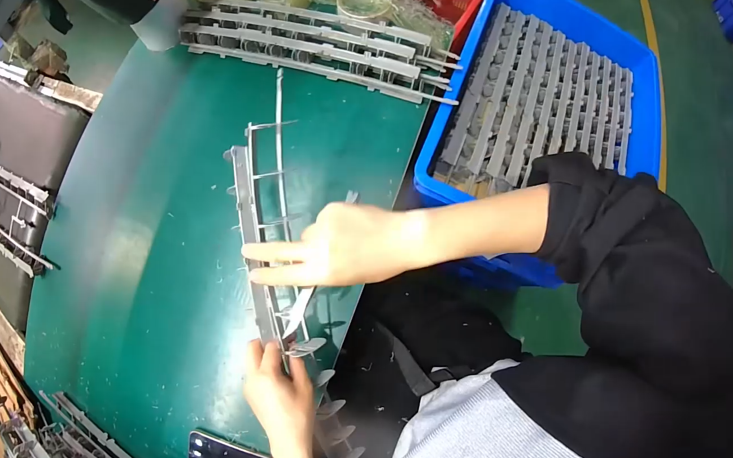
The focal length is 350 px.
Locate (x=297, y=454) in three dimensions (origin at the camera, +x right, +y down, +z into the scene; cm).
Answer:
(-7.1, 22.9, 29.1)

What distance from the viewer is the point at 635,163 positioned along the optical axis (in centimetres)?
50.4

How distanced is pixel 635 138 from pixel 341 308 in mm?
647

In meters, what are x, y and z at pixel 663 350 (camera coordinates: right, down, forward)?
(0.186, 0.084, 0.149)

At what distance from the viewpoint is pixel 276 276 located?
11.15 inches

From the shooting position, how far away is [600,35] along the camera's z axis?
54.7cm

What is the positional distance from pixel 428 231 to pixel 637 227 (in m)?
0.18

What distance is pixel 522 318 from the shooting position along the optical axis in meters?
1.17

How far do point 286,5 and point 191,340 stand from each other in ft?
1.73

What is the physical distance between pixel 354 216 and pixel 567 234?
185 millimetres

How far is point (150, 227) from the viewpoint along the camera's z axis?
45.1cm

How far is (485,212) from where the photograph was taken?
0.28 meters

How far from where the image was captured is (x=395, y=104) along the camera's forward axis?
483mm

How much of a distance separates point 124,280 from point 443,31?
0.65m

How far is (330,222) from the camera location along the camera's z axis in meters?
0.27

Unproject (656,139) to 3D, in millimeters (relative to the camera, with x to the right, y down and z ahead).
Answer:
(539, -154, 459)

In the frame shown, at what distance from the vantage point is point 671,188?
3.874 ft
